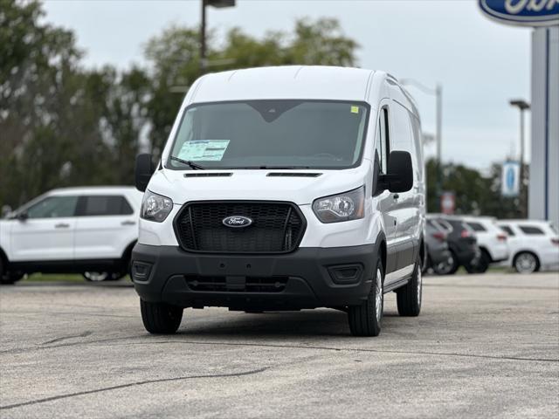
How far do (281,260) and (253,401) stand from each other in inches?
129

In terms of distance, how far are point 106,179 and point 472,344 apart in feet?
135

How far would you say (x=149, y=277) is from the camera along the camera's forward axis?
11305 millimetres

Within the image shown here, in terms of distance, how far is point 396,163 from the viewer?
38.8 ft

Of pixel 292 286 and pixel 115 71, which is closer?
pixel 292 286

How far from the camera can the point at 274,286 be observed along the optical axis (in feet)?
36.2

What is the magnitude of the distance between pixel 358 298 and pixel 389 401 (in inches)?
136

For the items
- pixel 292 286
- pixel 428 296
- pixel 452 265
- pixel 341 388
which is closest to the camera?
pixel 341 388

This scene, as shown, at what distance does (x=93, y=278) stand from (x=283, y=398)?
58.0 feet

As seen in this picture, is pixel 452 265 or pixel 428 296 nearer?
pixel 428 296

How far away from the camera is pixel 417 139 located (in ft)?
52.1

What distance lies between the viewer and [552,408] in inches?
299

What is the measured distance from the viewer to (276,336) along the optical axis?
11.7 meters

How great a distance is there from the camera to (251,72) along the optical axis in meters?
12.8

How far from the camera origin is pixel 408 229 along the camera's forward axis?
1381 cm

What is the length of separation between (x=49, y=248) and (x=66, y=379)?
13890 millimetres

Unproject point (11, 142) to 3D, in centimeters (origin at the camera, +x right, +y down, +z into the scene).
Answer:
(-947, -236, 4597)

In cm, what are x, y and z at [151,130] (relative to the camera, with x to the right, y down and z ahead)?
(-602, -372, 6116)

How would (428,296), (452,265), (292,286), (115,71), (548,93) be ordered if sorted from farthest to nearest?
(115,71)
(548,93)
(452,265)
(428,296)
(292,286)

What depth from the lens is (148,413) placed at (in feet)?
24.1

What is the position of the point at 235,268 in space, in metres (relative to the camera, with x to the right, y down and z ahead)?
(-0.37, 0.50, 11.00)

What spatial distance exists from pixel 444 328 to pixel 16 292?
8.90 m

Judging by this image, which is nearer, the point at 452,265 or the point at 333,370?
the point at 333,370
